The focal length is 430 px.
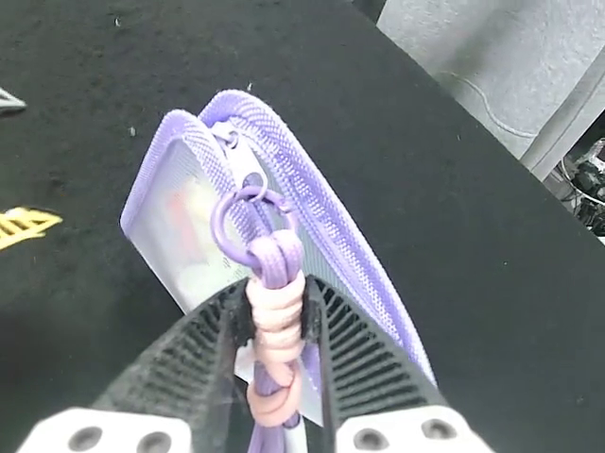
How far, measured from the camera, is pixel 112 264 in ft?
1.01

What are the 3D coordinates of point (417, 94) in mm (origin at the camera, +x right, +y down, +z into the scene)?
(117, -123, 418)

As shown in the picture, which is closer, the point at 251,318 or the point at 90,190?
the point at 251,318

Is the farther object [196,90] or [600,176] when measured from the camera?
[600,176]

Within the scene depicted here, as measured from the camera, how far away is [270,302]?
122 millimetres

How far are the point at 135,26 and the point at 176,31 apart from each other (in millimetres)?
34

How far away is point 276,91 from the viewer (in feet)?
1.27

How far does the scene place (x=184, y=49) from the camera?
1.248 feet

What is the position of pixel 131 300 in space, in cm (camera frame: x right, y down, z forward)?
(-11.6, 5.6, 30.3)

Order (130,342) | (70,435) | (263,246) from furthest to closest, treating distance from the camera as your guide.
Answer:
(130,342), (263,246), (70,435)

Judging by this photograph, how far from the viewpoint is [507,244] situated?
38.5 cm

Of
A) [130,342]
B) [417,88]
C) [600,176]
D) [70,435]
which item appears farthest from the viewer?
[600,176]

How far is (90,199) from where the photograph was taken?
0.32m

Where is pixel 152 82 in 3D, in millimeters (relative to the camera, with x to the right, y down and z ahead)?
(-121, -117, 362)

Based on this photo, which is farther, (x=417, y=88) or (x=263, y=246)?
(x=417, y=88)

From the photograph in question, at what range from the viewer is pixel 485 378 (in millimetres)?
342

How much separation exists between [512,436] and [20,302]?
0.37 m

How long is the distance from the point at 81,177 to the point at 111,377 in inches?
5.76

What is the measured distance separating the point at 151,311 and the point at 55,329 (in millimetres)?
61

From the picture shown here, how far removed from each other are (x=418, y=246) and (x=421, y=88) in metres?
0.16

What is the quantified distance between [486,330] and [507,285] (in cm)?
4.7

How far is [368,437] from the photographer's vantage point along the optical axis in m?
0.08

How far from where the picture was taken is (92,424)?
7.8 centimetres
